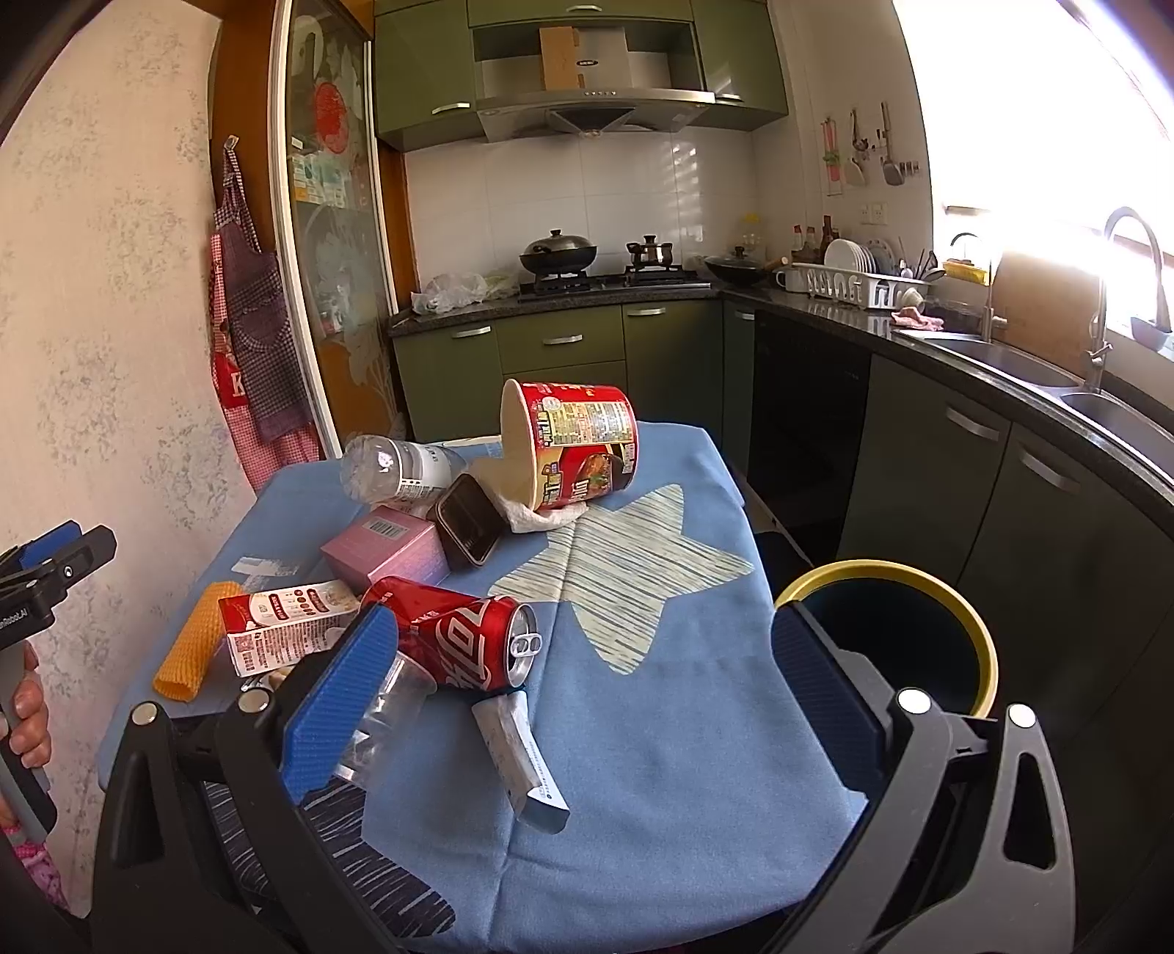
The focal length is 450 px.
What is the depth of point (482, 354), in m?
1.65
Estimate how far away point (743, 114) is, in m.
1.43
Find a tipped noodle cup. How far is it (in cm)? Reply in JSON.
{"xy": [580, 444], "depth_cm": 39.1}
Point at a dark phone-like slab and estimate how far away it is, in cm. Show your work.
Position in the image: (470, 521)
Opposite edges: (440, 495), (488, 556)
Apparent span = sqrt((488 - 440)^2 + (556 - 495)^2) = 78 px
Real span: about 6.8 cm
Distance = focal length * real span / apparent span = 450 * 6.8 / 78 = 39.2 cm
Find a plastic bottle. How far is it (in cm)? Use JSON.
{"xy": [400, 466], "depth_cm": 35.6}
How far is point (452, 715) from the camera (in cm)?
24.9
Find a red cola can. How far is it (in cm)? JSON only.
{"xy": [459, 635], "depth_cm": 24.3}
